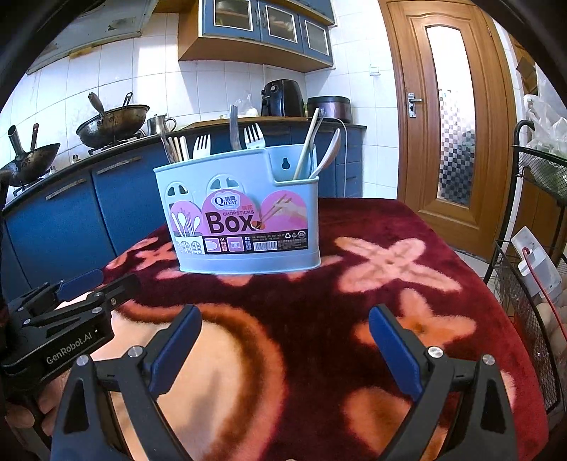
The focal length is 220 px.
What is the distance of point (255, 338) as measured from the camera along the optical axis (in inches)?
6.27

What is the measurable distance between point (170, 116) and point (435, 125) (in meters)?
1.611

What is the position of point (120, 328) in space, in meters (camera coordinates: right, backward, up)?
(-0.168, -0.163, -0.085)

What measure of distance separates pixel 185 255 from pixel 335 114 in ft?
4.607

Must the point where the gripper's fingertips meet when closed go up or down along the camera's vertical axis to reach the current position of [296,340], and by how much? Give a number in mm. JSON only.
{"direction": "down", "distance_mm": 36}

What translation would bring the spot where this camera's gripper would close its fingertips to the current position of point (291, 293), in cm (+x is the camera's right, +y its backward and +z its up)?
(0.6, -7.7, -0.9)

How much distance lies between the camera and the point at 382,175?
1436 mm

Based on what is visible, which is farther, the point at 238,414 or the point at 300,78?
the point at 300,78

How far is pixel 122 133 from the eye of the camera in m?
0.581

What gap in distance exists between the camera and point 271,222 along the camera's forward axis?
22.9 cm

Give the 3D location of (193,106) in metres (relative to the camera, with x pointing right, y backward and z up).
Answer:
(-0.527, -0.995, 0.811)

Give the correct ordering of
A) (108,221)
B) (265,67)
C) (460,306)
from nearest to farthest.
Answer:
(460,306)
(108,221)
(265,67)

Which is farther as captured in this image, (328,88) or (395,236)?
(328,88)

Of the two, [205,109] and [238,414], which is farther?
[205,109]

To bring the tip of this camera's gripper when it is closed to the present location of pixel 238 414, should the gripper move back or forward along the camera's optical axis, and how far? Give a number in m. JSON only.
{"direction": "back", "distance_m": 0.027}

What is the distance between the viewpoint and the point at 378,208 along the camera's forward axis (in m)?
0.422

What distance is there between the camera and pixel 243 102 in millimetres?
1007

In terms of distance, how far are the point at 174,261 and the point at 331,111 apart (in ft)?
4.592

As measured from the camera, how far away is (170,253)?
0.321 m

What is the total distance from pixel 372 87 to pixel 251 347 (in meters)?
1.711

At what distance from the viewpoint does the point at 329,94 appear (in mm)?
1412

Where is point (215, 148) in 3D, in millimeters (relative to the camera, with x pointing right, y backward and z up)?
(-249, -709, 354)

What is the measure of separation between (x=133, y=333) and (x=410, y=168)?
1.622 m

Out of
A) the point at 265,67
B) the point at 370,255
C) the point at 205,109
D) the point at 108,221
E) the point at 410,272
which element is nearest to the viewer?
the point at 410,272

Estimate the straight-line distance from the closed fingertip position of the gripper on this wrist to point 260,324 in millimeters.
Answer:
57

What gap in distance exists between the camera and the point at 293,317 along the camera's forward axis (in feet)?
0.582

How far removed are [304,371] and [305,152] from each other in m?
0.227
